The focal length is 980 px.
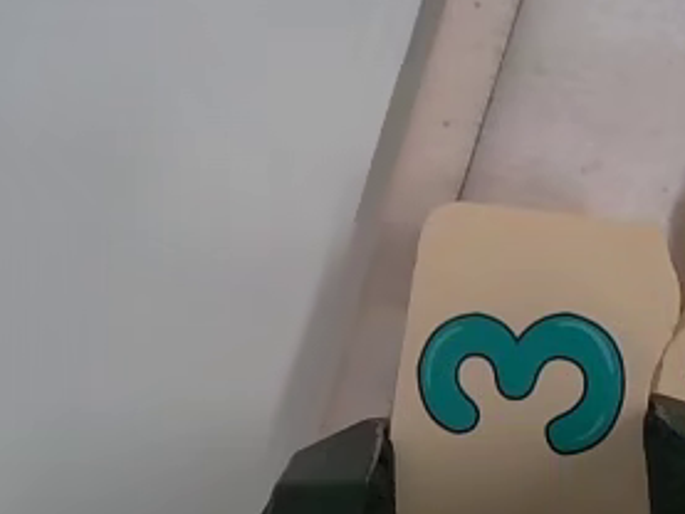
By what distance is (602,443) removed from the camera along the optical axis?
0.311 feet

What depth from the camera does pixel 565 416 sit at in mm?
95

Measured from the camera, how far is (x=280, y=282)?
0.397 ft

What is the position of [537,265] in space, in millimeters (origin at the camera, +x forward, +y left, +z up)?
(97, -20, -1)

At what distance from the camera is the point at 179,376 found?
0.124 m

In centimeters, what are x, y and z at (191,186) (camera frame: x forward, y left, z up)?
(12.2, 1.8, 0.8)

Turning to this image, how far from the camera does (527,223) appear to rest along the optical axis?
9.8 cm

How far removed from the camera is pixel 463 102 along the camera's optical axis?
11.5 cm

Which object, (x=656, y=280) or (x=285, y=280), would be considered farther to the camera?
(x=285, y=280)

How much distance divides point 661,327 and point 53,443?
78 millimetres

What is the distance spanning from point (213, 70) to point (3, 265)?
0.036 m

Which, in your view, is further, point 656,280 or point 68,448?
point 68,448

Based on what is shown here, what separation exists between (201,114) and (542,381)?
2.10 inches

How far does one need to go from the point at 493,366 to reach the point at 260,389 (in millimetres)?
36

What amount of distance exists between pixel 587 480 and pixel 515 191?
36 mm

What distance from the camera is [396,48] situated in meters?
0.116

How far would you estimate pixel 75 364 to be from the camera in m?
0.126

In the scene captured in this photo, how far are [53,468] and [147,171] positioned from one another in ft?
0.132

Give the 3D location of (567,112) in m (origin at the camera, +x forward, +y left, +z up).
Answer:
(0.113, -0.026, 0.017)

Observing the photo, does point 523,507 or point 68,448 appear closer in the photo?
point 523,507

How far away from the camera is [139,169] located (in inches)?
4.82
